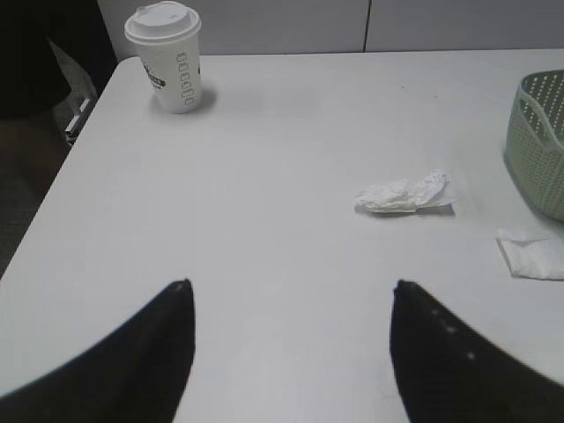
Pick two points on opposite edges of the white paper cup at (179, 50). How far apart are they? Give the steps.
Actual span: about 7.2 cm
Edge pixels: (145, 68), (198, 41)
Span in pixels = sqrt((198 - 145)^2 + (68 - 41)^2) = 59 px
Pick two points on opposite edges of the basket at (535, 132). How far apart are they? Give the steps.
Actual span: about 14.1 cm
Edge pixels: (534, 74), (534, 204)
Span in pixels = 204 - 74 = 130 px
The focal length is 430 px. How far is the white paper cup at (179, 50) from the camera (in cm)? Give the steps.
Distance from the camera = focal length * actual span / span in pixels = 430 * 7.2 / 59 = 52.5 cm
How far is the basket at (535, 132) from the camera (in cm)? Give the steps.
Distance from the camera = focal length * actual span / span in pixels = 430 * 14.1 / 130 = 46.6 cm
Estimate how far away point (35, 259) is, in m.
0.425
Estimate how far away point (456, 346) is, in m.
0.084
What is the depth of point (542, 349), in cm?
35.7
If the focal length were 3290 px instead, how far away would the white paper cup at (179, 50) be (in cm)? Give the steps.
Distance from the camera = focal length * actual span / span in pixels = 3290 * 7.2 / 59 = 401.5 cm
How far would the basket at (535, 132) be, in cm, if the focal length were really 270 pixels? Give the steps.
Distance from the camera = focal length * actual span / span in pixels = 270 * 14.1 / 130 = 29.3 cm
